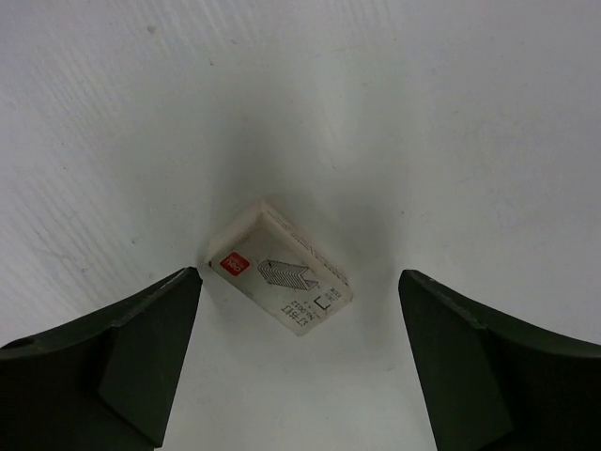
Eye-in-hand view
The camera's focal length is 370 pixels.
the spot at [347, 353] vs the spot at [301, 270] nearer:
spot at [301, 270]
the spot at [445, 154] camera range (centimeters):
14.1
closest between the spot at [120, 403] and the spot at [508, 222]:
spot at [120, 403]
